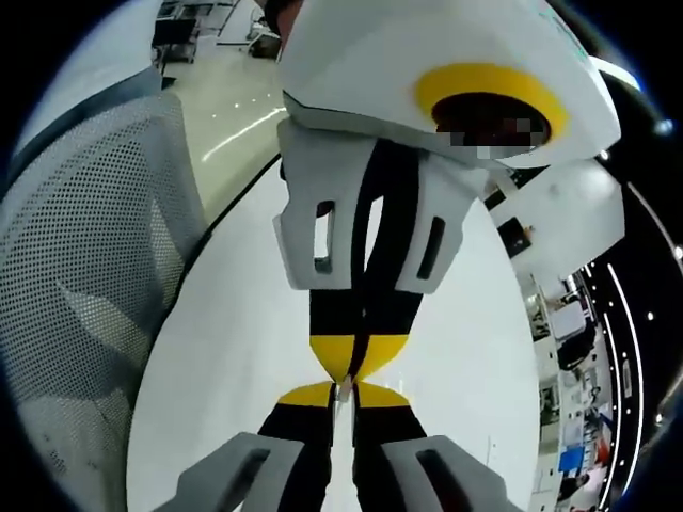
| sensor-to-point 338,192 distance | 7.8 centimeters. |
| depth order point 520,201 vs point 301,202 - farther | Point 520,201. |
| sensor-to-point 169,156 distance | 12.8 centimeters. |
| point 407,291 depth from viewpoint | 10.3 centimeters. |
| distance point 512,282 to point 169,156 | 126.2 centimeters. |
